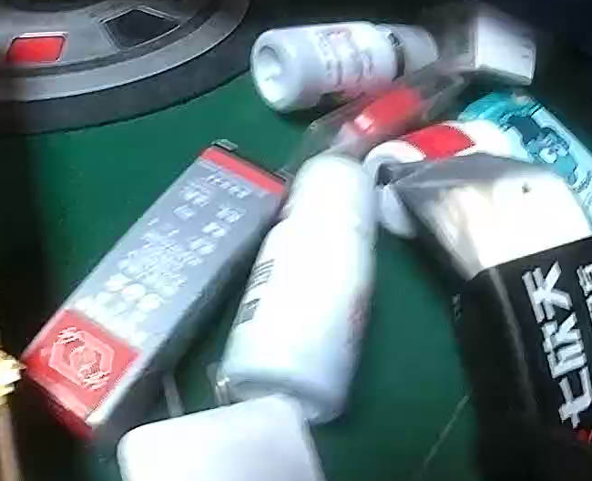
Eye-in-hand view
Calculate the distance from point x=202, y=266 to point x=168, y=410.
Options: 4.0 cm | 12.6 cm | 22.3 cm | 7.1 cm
4.0 cm
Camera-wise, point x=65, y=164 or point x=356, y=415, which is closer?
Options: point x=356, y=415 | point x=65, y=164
point x=356, y=415
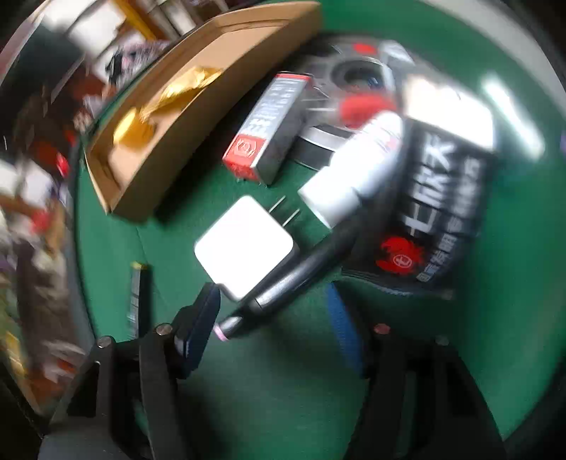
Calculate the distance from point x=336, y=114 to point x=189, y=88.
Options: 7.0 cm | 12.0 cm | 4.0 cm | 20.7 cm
12.0 cm
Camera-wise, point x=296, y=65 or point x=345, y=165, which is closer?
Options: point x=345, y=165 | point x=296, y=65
point x=345, y=165
